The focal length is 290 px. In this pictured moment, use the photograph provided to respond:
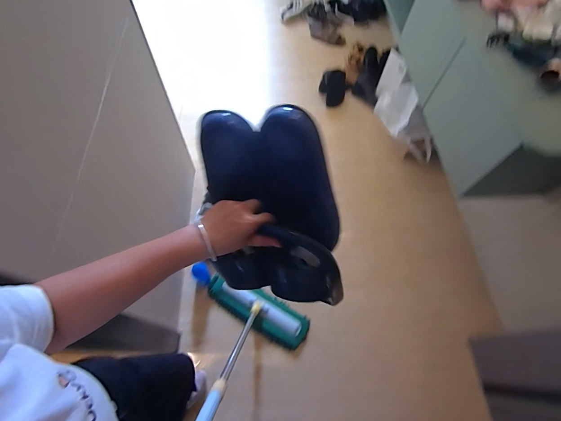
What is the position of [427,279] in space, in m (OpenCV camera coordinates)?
(0.742, 0.348, 1.465)

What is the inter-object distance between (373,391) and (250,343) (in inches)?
22.68

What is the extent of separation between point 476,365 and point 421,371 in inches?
8.87

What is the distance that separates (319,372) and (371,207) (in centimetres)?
95.3

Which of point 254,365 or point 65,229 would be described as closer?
point 65,229

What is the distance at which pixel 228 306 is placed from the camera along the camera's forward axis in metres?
1.328

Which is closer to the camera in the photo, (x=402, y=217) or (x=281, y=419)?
(x=281, y=419)

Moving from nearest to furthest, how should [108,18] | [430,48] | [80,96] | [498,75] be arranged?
1. [80,96]
2. [108,18]
3. [498,75]
4. [430,48]

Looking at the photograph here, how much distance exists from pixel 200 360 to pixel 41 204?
2.796 feet

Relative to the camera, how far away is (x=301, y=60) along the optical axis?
7.861 ft

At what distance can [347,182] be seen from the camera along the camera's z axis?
184.9cm

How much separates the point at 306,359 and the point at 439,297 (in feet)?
2.343

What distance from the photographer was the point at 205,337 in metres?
1.279

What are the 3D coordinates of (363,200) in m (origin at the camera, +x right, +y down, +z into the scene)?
(0.513, -0.062, 1.789)

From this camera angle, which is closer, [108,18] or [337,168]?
[108,18]

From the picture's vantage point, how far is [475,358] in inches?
49.93

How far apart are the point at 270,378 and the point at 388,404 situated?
0.530 metres

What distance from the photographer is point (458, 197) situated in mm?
1144

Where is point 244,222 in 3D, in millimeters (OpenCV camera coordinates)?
(-50, 17, 404)

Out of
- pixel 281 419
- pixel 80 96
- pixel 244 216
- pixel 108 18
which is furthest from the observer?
pixel 281 419

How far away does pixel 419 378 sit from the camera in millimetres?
1306

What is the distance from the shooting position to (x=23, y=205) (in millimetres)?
778

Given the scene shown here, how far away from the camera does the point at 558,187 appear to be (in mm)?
1084
